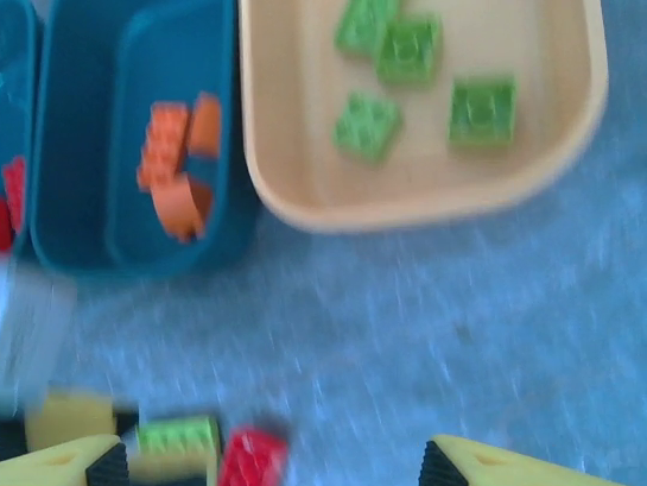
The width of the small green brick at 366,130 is 1.3 inches.
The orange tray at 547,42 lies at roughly 9.5 inches from the camera.
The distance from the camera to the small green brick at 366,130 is 10.4 inches.
